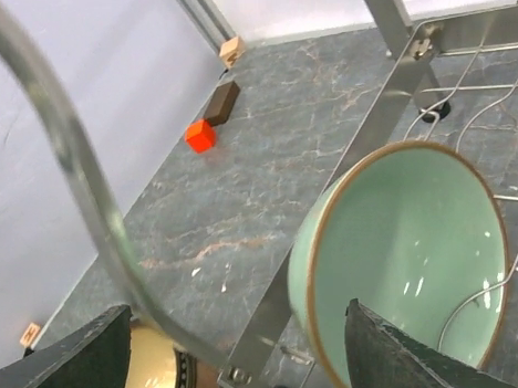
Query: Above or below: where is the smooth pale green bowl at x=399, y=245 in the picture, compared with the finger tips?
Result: above
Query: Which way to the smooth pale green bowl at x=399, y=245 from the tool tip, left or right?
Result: right
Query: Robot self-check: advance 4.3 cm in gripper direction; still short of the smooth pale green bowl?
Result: yes
